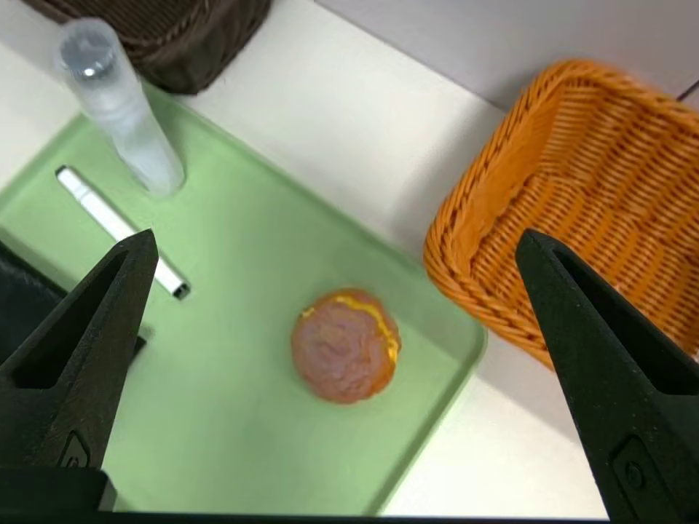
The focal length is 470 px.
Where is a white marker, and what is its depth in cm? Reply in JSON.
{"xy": [88, 197], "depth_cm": 37.4}
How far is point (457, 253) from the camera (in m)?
0.286
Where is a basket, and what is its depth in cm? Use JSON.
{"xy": [606, 168], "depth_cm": 34.9}
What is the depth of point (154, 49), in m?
0.312
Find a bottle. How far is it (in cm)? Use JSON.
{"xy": [95, 66], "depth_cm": 24.7}
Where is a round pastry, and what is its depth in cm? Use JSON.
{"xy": [344, 339], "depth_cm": 29.3}
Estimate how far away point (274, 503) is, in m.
0.318
